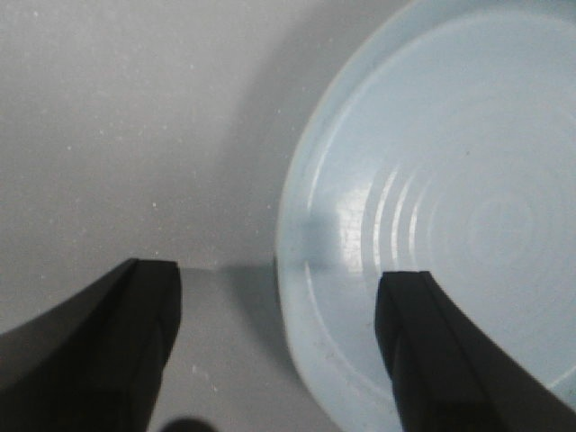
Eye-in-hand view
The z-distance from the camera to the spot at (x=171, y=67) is 13.9 cm.
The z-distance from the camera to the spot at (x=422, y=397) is 7.6 cm.
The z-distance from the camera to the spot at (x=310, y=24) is 14.6 cm.
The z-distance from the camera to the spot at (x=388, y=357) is 10.1 cm.
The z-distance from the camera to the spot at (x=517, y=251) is 18.1 cm.
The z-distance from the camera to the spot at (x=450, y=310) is 9.5 cm.
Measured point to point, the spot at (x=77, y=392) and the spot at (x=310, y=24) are 12.3 cm apart.
